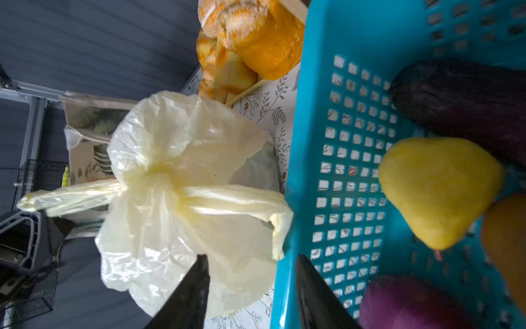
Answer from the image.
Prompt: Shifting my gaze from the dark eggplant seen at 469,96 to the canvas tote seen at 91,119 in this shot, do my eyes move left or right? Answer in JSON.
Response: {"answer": "left"}

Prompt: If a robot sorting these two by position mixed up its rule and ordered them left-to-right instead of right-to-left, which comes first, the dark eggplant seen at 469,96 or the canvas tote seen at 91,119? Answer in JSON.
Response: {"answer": "the canvas tote"}

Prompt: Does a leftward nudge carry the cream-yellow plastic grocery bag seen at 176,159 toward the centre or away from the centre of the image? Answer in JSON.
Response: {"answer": "away from the centre"}

